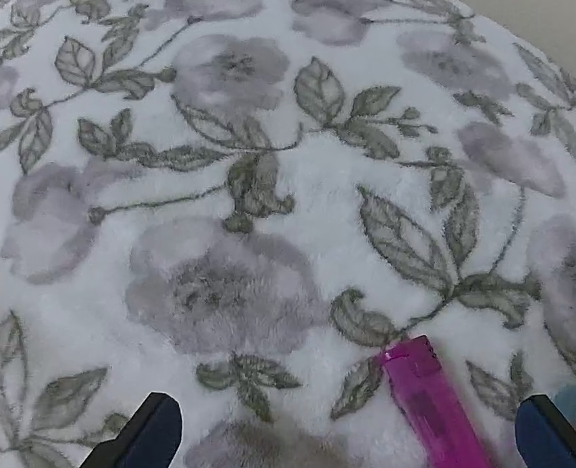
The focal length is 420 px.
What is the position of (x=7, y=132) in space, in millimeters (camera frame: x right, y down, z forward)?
(-150, -57, 179)

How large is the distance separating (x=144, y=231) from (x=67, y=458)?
0.091m

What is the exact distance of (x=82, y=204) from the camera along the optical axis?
0.162 metres

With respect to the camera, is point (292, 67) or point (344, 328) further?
point (292, 67)

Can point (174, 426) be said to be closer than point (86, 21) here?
Yes

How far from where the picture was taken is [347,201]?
172 mm

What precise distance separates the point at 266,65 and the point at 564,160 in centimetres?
17.7

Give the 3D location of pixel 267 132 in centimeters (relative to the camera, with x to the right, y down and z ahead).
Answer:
(-1.0, -4.6, 18.6)

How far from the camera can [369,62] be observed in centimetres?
21.7

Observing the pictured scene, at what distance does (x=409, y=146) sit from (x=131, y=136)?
131mm

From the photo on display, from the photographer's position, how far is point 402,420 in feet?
0.433

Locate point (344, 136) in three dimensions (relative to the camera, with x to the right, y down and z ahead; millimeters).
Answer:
(25, -46, 189)

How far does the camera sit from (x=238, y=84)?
0.200m

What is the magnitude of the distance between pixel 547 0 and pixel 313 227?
0.879 feet

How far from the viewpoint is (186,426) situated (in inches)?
4.97

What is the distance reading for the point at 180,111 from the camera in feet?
0.618

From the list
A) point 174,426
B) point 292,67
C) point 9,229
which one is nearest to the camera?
point 174,426

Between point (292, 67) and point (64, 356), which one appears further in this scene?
point (292, 67)

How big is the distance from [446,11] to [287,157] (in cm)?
18.9

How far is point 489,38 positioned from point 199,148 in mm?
217

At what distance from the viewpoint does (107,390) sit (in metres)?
0.129

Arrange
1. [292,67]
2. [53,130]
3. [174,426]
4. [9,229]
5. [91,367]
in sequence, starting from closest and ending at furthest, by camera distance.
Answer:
[174,426]
[91,367]
[9,229]
[53,130]
[292,67]

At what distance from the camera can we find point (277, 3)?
24.0 centimetres
